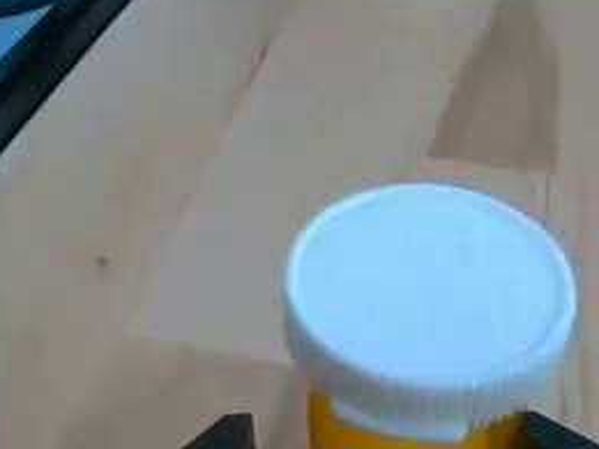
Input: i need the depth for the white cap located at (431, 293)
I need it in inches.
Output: 2.6in, roughly.
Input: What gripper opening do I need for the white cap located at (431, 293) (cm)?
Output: Just about 2.5cm.
